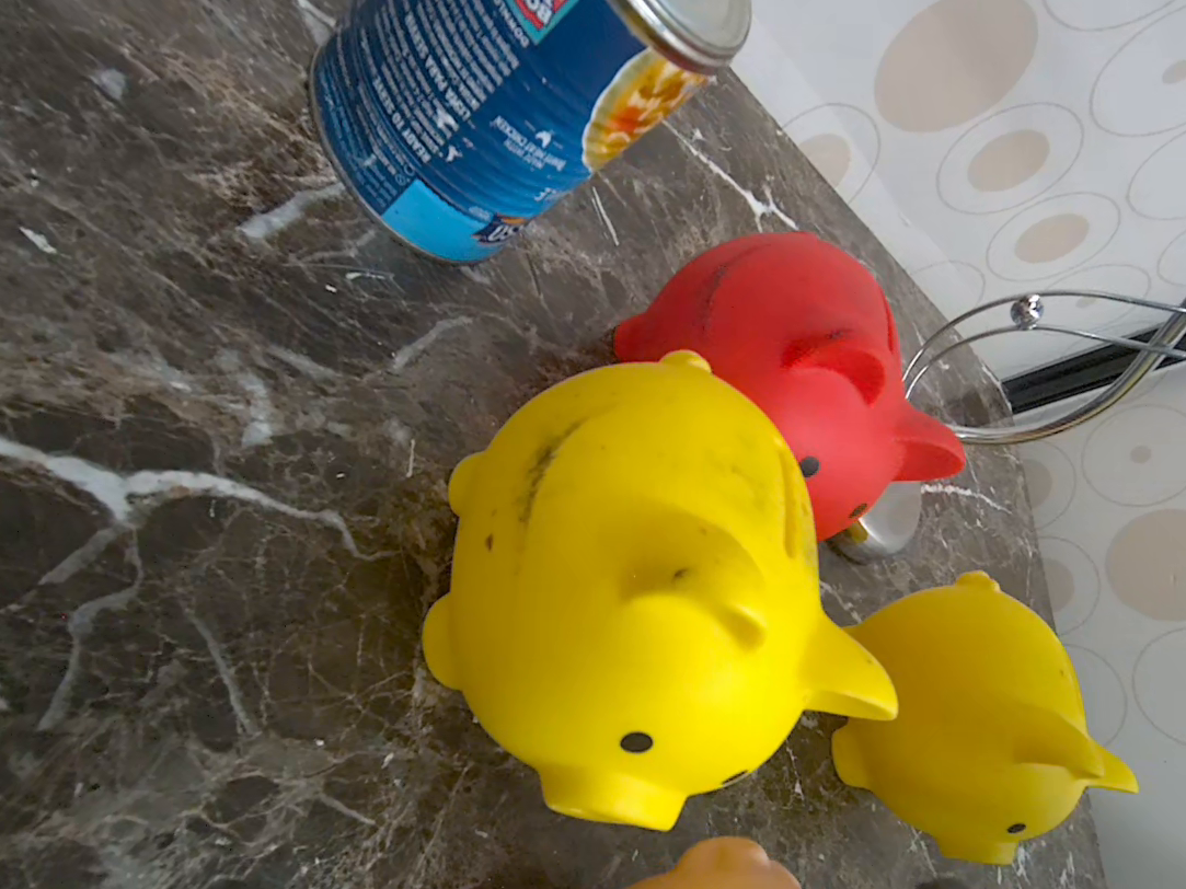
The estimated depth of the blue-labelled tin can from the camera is eighteen centimetres.
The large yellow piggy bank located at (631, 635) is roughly ten centimetres across.
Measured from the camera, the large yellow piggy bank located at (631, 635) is sixteen centimetres away.
